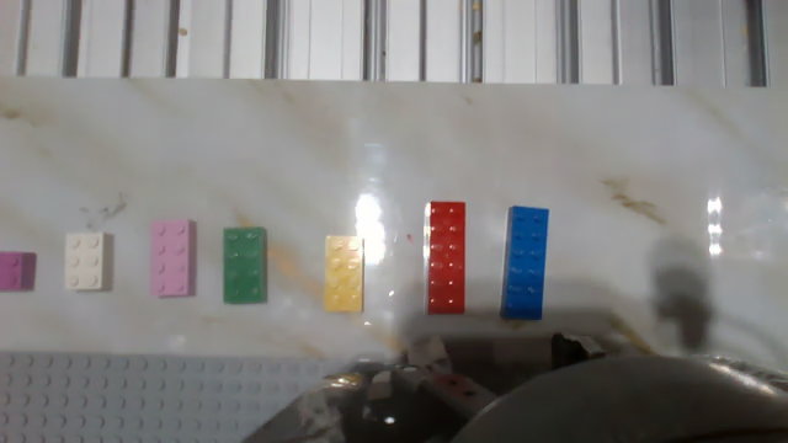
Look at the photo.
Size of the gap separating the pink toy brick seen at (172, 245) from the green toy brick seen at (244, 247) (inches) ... 0.5
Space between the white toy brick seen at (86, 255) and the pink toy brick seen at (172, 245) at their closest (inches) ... 0.7
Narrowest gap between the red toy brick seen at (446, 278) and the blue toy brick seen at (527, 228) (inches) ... 0.6
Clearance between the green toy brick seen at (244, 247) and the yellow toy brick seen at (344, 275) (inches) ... 0.9
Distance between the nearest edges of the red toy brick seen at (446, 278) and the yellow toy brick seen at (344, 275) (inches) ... 1.1
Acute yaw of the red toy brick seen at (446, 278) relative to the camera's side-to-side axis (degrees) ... 89
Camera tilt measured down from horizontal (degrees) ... 83
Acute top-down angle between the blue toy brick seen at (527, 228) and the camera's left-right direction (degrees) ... 85
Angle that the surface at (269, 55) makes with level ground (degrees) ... 0
